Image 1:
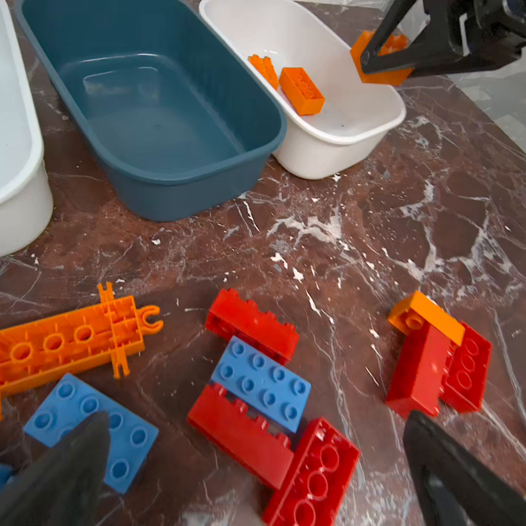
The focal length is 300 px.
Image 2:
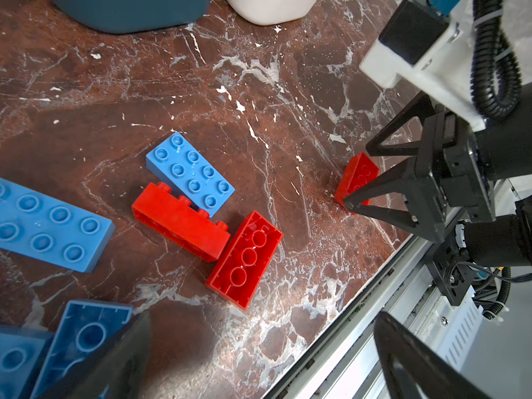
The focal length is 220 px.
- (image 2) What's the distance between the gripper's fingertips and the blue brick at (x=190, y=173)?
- 5 inches.
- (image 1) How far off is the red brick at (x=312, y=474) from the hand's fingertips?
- 4 inches.
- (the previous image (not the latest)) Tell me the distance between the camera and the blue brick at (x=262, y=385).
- 8 inches.
